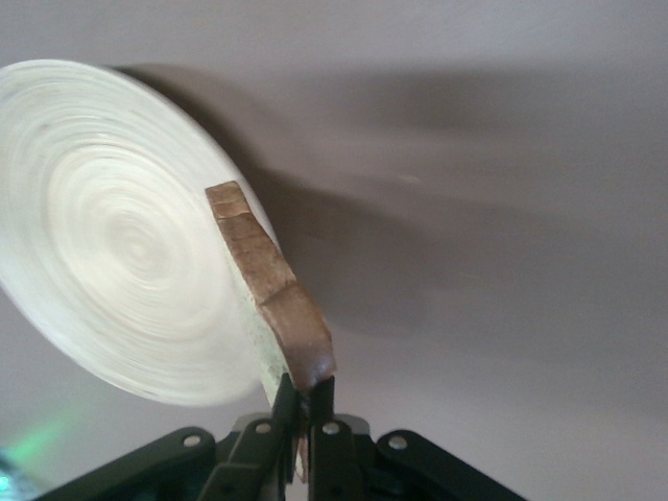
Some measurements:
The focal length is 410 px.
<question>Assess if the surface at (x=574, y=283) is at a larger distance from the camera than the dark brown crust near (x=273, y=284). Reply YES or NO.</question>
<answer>YES</answer>
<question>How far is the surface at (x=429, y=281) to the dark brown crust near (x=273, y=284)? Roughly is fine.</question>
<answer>About 170 mm</answer>
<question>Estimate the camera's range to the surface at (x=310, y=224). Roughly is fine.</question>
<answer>About 302 mm</answer>
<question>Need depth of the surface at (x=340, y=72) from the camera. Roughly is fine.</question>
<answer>About 249 mm</answer>
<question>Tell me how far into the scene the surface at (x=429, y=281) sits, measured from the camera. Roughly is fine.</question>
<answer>About 295 mm</answer>
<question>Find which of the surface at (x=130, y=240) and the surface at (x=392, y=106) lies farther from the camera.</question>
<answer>The surface at (x=130, y=240)</answer>
